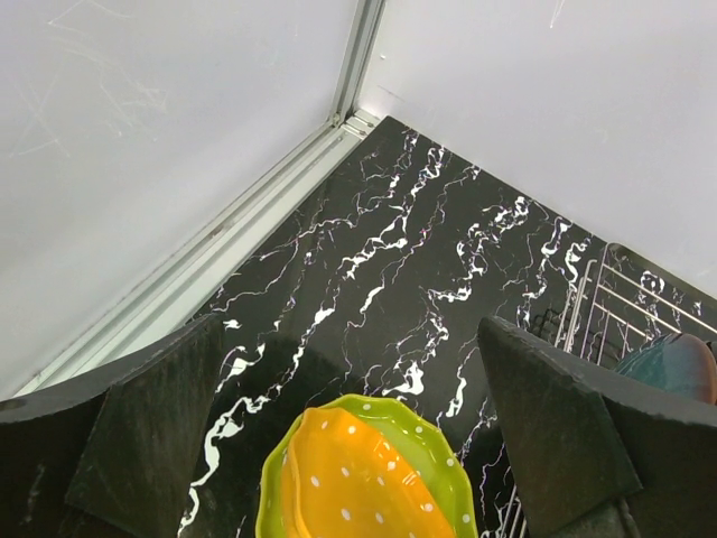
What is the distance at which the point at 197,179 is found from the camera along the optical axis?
0.501 m

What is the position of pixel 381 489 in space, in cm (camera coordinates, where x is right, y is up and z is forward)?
(1.7, -17.5, 35.3)

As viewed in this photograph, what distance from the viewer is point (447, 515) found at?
392mm

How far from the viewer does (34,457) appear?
0.061 m

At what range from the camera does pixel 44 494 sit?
0.209ft

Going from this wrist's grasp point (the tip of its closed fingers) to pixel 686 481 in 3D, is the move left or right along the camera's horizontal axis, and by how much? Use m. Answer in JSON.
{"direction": "right", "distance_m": 0.047}

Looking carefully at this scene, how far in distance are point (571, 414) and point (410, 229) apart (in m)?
0.533

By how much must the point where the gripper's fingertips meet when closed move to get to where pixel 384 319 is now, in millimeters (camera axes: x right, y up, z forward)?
(31, -36, 369)

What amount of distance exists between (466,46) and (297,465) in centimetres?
58.3

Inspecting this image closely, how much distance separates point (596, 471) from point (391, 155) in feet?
2.147

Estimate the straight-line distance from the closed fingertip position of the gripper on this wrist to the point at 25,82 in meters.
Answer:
0.278

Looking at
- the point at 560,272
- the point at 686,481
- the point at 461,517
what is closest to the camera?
the point at 686,481

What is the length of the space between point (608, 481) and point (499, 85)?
0.656 meters

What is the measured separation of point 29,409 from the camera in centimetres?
7.0

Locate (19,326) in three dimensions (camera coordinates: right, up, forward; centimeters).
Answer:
(-29.9, -4.7, 38.0)

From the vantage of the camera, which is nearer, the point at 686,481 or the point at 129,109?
the point at 686,481

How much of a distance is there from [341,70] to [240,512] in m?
0.618

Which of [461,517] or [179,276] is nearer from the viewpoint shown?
[461,517]

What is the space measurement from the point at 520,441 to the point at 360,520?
0.263m

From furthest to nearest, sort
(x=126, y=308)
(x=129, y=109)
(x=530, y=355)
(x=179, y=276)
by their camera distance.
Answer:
(x=179, y=276) > (x=126, y=308) > (x=129, y=109) > (x=530, y=355)

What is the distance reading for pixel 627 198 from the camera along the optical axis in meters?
0.653

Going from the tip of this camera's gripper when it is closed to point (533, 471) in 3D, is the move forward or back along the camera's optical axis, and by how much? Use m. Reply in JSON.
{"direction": "back", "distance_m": 0.043}

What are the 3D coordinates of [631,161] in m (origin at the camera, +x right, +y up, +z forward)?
(0.386, 0.158, 0.615)

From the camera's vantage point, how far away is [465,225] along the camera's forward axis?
25.48 inches

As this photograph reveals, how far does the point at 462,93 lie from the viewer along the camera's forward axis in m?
0.667

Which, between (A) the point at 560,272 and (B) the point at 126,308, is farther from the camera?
(A) the point at 560,272

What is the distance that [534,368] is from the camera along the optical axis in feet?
0.344
